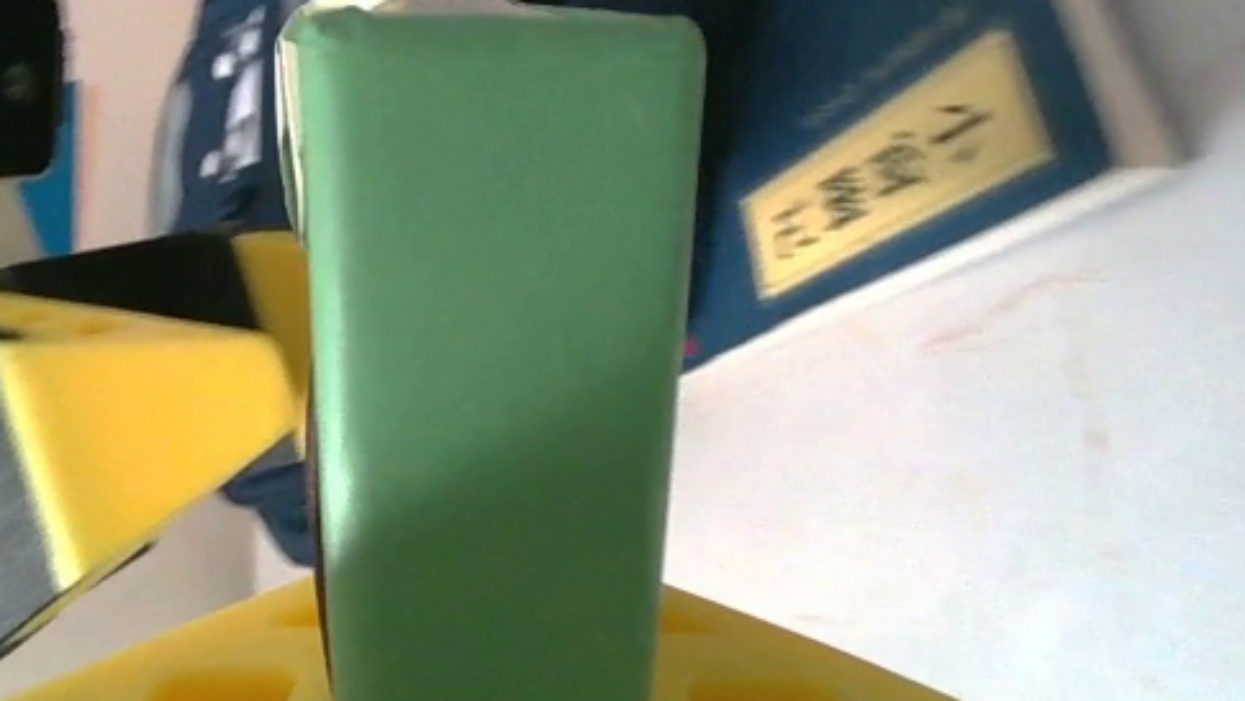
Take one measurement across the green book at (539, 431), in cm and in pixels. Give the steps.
Real size ≈ 1.9 cm
Edges: (317, 431), (671, 431)
Apparent size = 671 - 317 = 354 px
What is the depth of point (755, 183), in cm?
27.9
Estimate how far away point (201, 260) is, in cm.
24.6
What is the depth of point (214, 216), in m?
0.546
